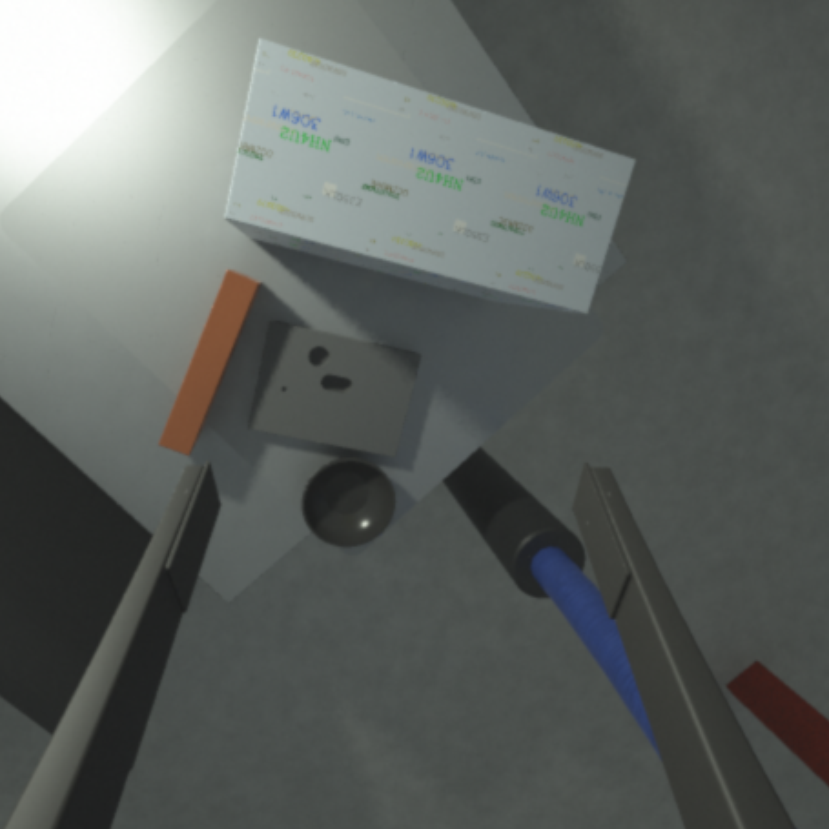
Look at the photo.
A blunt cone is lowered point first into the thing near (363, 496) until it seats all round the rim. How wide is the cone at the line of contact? 0.093 m
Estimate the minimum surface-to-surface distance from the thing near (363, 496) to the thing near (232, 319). 0.117 m
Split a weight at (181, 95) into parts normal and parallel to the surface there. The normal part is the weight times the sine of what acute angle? 90°
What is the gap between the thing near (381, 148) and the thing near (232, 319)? 0.034 m
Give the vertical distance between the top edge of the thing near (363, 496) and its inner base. 0.028 m
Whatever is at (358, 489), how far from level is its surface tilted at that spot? 1°
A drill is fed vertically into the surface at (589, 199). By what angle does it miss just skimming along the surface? 90°
